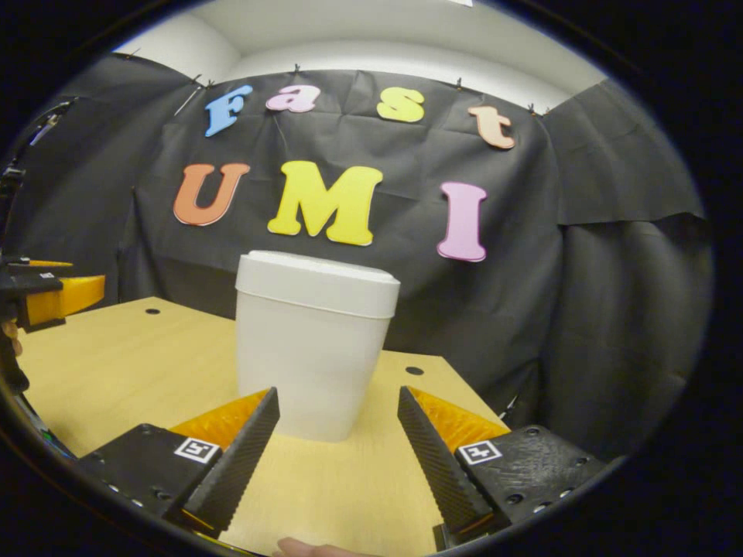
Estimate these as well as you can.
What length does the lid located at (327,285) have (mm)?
191 mm

